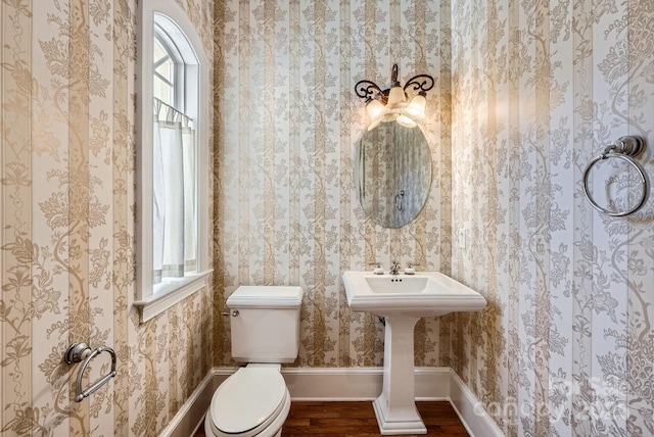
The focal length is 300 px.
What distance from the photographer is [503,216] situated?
1377mm

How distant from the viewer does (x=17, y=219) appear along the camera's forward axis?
2.38 ft

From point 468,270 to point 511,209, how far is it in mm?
577

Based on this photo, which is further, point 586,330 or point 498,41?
point 498,41

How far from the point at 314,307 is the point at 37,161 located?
63.4 inches

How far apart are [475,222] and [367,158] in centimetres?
79

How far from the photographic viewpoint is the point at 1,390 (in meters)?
0.69

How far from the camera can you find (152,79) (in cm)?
129

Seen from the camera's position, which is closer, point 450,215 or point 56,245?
point 56,245

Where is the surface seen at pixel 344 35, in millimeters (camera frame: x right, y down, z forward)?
(121, -1242, 2025)

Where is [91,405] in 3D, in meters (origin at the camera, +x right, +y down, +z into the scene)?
(-0.76, 0.61, 0.97)

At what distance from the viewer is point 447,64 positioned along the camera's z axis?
2041mm

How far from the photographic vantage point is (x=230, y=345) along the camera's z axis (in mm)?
2043

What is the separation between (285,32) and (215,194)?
119 centimetres

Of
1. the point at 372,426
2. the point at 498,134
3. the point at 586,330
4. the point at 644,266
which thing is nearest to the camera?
the point at 644,266

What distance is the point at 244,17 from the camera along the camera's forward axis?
201 cm

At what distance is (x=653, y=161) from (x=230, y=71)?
2.11m

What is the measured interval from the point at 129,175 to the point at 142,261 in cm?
35

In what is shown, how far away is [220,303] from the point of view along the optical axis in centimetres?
203

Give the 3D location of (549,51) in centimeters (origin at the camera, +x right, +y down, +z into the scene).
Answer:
(80, -60, 108)

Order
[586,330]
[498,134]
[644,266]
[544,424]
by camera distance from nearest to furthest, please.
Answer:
[644,266] < [586,330] < [544,424] < [498,134]

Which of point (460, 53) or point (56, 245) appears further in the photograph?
point (460, 53)

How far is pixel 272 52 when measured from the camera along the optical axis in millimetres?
2012
